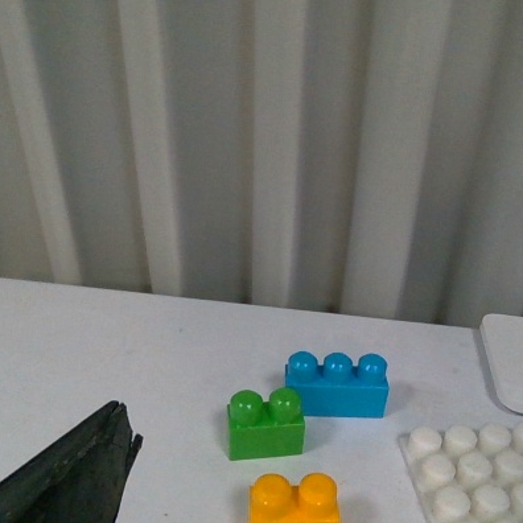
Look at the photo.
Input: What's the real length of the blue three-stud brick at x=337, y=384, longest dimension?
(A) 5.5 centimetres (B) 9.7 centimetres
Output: B
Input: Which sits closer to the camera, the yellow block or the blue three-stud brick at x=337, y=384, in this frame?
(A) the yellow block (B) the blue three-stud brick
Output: A
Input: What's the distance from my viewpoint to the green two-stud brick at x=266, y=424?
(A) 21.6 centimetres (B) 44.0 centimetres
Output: B
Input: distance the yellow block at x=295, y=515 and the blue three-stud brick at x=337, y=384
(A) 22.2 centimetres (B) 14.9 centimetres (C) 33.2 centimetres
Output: B
